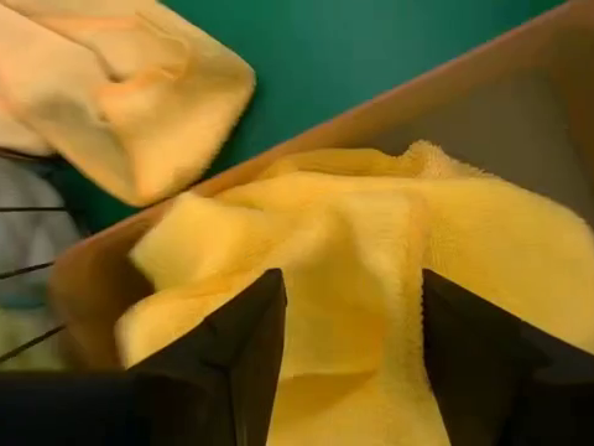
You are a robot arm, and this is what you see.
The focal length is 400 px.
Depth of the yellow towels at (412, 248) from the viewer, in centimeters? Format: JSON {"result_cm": 10.7}
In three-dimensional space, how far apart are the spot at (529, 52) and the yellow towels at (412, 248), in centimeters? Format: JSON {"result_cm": 14.1}
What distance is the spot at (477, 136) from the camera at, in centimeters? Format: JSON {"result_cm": 19.9}
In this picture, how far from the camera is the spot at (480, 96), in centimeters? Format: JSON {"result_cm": 19.6}
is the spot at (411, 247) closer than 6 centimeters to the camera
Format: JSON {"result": false}
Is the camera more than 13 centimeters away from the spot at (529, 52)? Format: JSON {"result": true}
